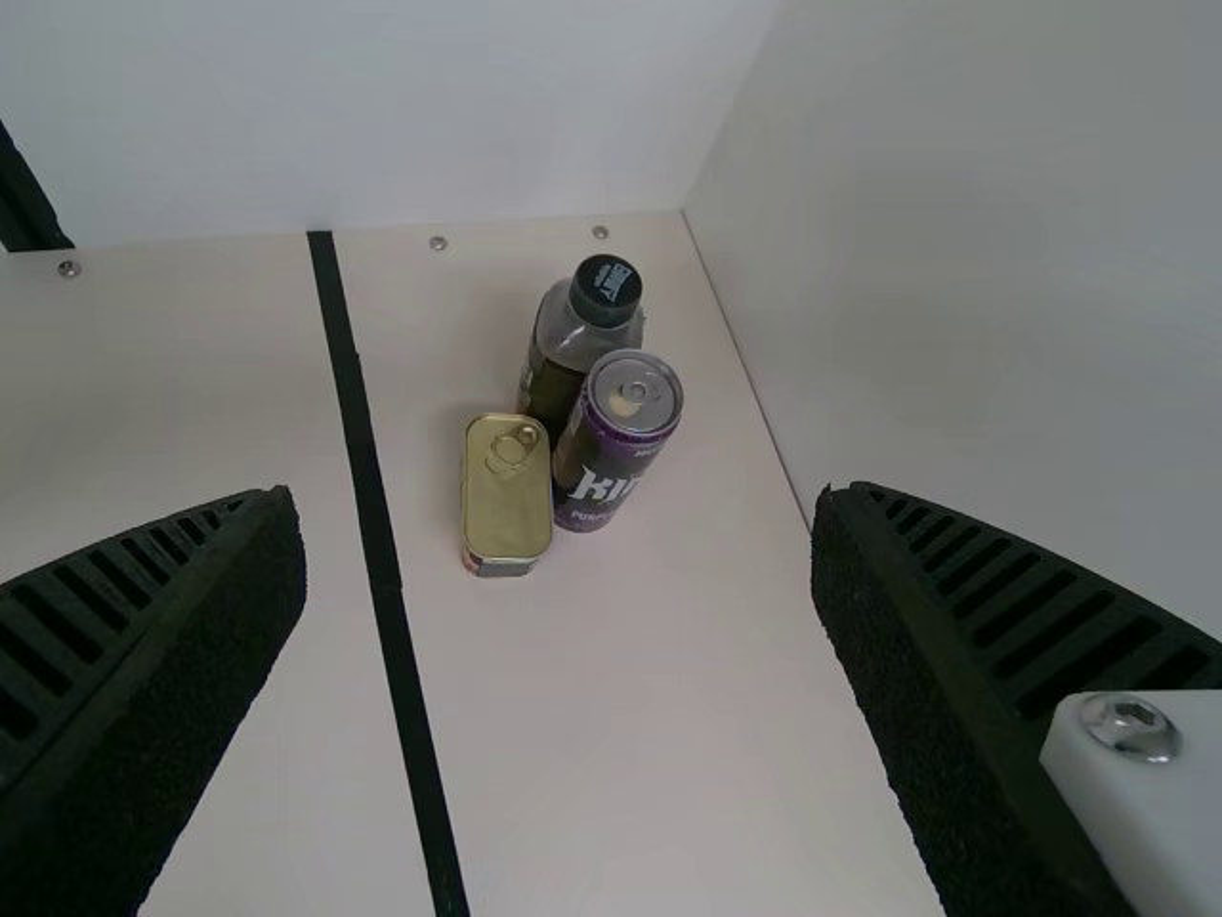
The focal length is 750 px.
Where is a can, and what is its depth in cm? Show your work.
Pixel: (631, 405)
Edges: (569, 422), (650, 462)
Size in the image = √((650 - 569)² + (462 - 422)²) = 90 px
Real size ≈ 5.1 cm
Distance from the camera = focal length · real size / size in the image = 750 · 5.1 / 90 = 42.5 cm
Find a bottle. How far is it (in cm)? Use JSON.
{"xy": [592, 316], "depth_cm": 42.2}
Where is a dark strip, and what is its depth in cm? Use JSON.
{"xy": [346, 362], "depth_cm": 54.1}
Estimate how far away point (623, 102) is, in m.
0.556
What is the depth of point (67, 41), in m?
0.403
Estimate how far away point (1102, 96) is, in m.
0.327
